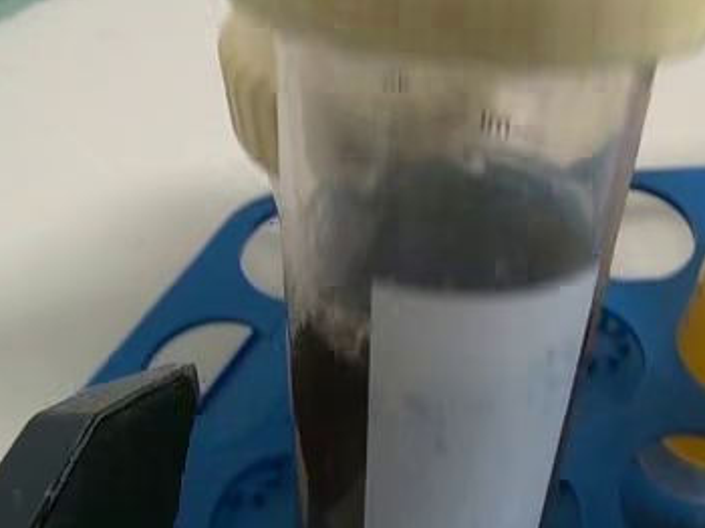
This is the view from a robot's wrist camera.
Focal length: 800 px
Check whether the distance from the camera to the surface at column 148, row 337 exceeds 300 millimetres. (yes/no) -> no
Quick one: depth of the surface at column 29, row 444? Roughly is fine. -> 7 centimetres
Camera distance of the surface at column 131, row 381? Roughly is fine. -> 9 centimetres
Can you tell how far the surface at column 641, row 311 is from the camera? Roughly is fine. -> 15 centimetres
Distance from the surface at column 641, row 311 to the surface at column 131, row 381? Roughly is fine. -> 10 centimetres
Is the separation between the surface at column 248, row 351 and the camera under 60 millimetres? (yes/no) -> no
